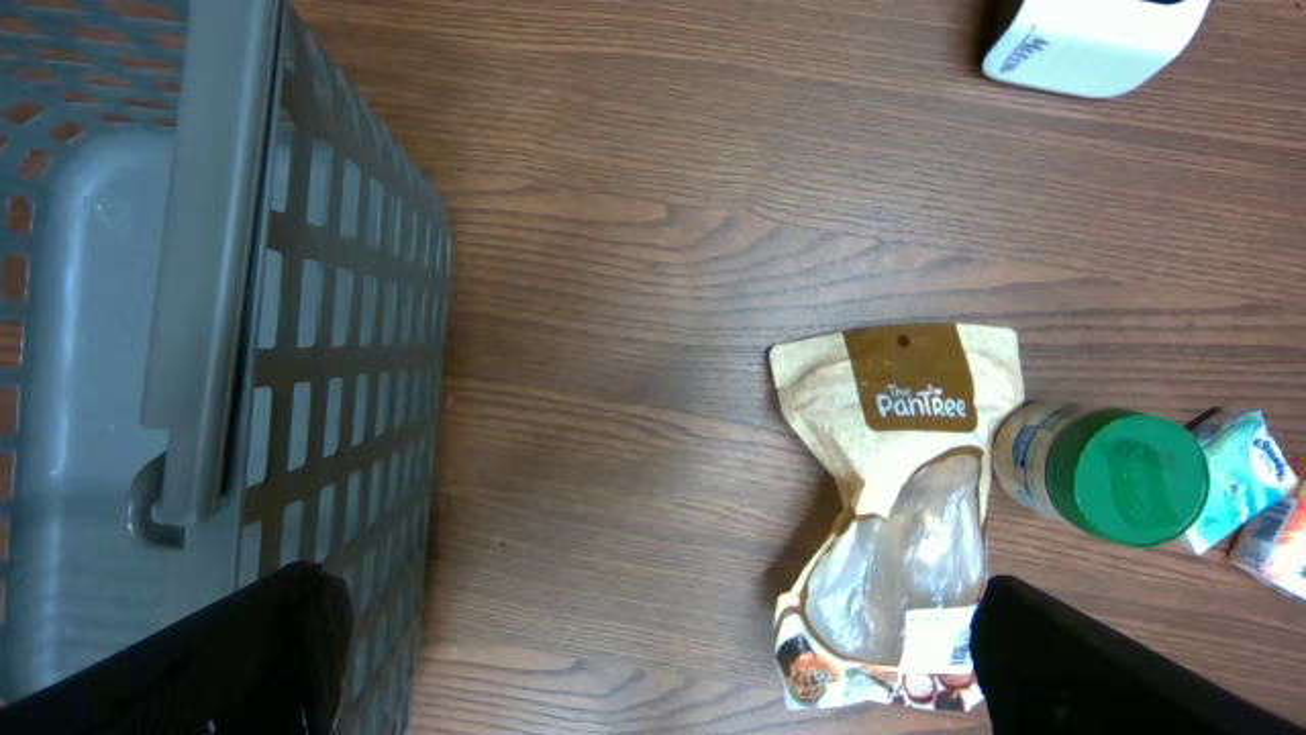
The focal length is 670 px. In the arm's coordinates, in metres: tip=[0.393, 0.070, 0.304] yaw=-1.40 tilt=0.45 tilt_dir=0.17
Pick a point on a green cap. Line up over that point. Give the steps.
Green cap: at (1127, 460)
Where the gripper would land: (653, 419)
Offset right in the picture ≈ 0.233 m
Offset up in the picture ≈ -0.010 m
Picture right, in the arm's axes = (cos(yaw), sin(yaw)) = (cos(-1.40), sin(-1.40)) = (0.170, -0.985)
Picture up, in the arm's axes = (-sin(yaw), cos(yaw)) = (0.985, 0.170)
Move = offset right * picture right + offset up * picture up = 0.233 * (0.170, -0.985) + (-0.010) * (0.985, 0.170) = (0.030, -0.231) m
Target = tip + move = (0.393, 0.070) + (0.030, -0.231) = (0.423, -0.161) m
Length of the move = sqrt(0.030^2 + (-0.231)^2) = 0.233 m
Lined up already (within 0.02 m)? 0.233 >= 0.02, so no
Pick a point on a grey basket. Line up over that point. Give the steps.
Grey basket: at (229, 248)
Where the gripper would land: (653, 419)
Offset right in the picture ≈ -0.087 m
Offset up in the picture ≈ 0.058 m
Picture right, in the arm's axes = (cos(yaw), sin(yaw)) = (cos(-1.40), sin(-1.40)) = (0.170, -0.985)
Picture up, in the arm's axes = (-sin(yaw), cos(yaw)) = (0.985, 0.170)
Move = offset right * picture right + offset up * picture up = -0.087 * (0.170, -0.985) + 0.058 * (0.985, 0.170) = (0.042, 0.096) m
Target = tip + move = (0.393, 0.070) + (0.042, 0.096) = (0.435, 0.166) m
Length of the move = sqrt(0.042^2 + 0.096^2) = 0.105 m
Lined up already (within 0.02 m)? 0.105 >= 0.02, so no
